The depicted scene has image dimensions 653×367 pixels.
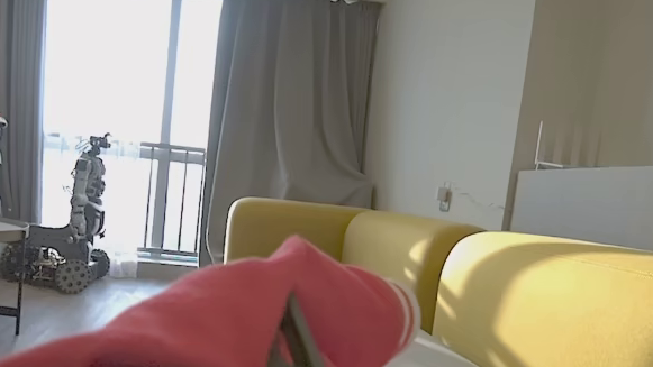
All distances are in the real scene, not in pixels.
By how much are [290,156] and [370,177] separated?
55.2 centimetres

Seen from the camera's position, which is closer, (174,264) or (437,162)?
(437,162)

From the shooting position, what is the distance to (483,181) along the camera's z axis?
2.309 metres

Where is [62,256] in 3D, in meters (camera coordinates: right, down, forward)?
(-1.575, 0.441, 3.170)

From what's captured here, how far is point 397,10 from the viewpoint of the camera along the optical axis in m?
3.820

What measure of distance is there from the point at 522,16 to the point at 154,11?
2.593m

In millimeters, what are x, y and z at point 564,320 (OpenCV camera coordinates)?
(469, 276, 1181)

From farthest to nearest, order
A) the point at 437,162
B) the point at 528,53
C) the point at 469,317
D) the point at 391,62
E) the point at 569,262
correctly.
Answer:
the point at 391,62
the point at 437,162
the point at 528,53
the point at 469,317
the point at 569,262

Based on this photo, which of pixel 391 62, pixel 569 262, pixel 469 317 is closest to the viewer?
pixel 569 262

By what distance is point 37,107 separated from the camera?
3475mm

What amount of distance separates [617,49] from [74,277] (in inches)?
112.10

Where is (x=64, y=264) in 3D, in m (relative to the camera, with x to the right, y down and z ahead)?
(-1.527, 0.477, 3.100)

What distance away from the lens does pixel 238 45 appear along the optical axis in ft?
12.585

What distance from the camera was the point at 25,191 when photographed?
342.7 cm

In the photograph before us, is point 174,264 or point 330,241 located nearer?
point 330,241

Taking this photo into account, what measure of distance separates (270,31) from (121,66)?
1055 mm

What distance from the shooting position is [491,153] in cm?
229.4

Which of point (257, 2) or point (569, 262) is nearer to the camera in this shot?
point (569, 262)

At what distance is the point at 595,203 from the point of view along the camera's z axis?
1657 mm

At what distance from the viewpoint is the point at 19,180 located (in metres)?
3.421

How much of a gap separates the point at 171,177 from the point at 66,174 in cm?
71.0

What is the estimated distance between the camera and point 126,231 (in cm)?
375.5

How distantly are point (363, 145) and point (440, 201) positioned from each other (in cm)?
145.9
